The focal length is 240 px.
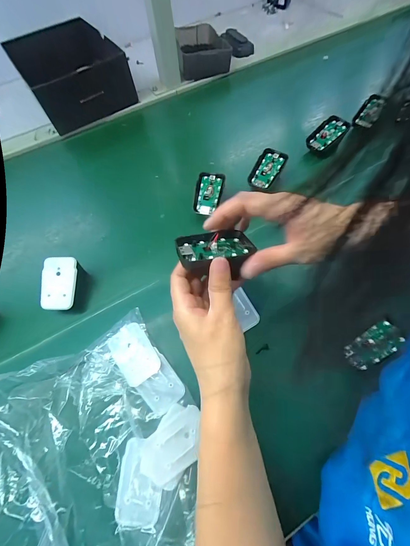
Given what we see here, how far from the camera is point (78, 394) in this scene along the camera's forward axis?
11.15 inches

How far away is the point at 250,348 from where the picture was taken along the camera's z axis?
0.999 feet

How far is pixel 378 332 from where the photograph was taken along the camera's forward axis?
27.7 centimetres

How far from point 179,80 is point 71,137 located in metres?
0.271

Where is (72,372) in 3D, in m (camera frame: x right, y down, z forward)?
(-0.159, 0.119, 0.293)

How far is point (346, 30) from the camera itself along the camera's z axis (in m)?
0.639

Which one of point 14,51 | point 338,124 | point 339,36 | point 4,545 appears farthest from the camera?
point 339,36

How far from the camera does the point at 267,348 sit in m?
0.306

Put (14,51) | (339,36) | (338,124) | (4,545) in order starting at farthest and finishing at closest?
(339,36), (14,51), (338,124), (4,545)

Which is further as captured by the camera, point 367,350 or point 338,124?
point 338,124

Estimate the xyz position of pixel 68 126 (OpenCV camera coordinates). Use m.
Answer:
(-0.274, -0.292, 0.484)

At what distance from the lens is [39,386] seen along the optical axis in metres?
0.278

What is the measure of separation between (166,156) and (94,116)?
223 millimetres

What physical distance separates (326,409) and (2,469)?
0.353 meters

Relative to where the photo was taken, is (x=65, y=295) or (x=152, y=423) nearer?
(x=152, y=423)

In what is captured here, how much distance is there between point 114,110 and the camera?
50.6 centimetres

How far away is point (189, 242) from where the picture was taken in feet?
0.766

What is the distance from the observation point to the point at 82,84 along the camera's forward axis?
44.0 centimetres

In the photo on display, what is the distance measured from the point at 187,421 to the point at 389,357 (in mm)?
231

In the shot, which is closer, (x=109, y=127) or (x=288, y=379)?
(x=288, y=379)

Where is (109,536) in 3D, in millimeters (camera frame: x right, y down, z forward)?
(-89, 247, 231)

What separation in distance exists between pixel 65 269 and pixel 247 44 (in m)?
0.678
